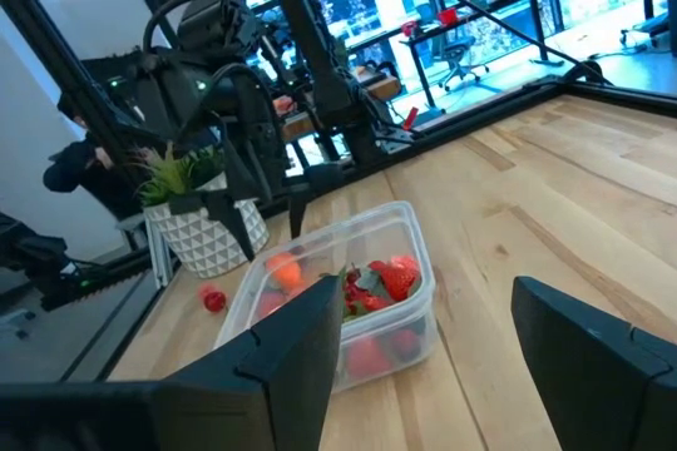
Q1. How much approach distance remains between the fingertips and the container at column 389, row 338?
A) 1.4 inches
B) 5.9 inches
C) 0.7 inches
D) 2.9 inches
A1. B

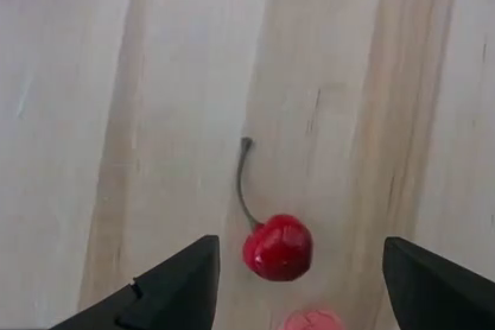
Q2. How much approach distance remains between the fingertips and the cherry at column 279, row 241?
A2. 0.6 inches

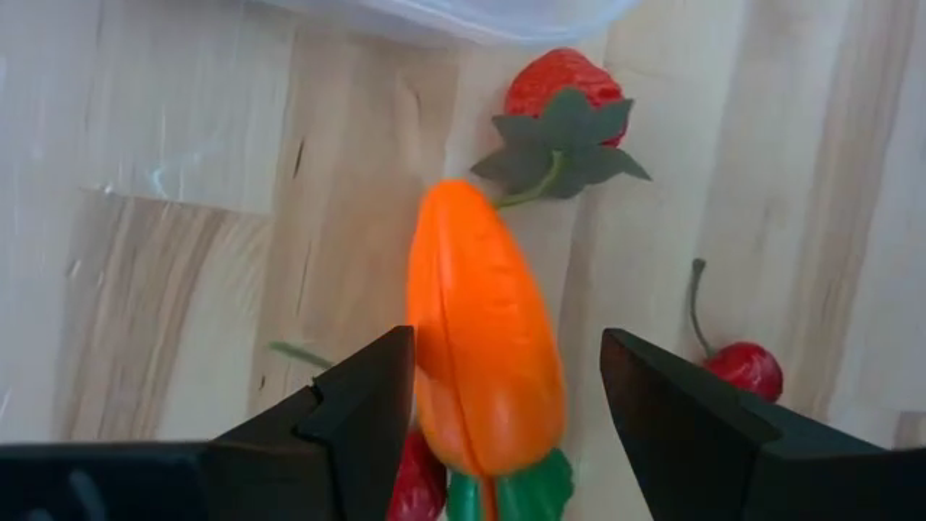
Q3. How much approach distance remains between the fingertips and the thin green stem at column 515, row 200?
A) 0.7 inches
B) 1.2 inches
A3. B

